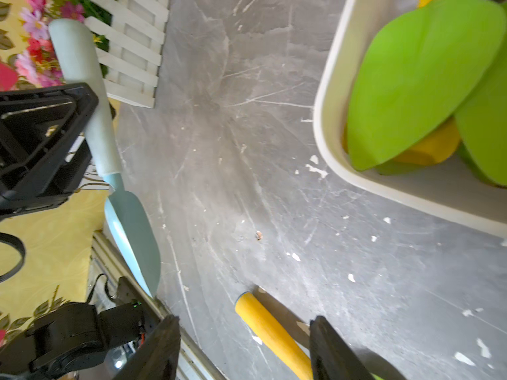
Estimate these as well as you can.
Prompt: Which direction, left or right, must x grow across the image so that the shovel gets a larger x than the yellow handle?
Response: left

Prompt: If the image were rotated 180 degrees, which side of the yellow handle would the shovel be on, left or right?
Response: right

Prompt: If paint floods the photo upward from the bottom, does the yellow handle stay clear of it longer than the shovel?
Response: no

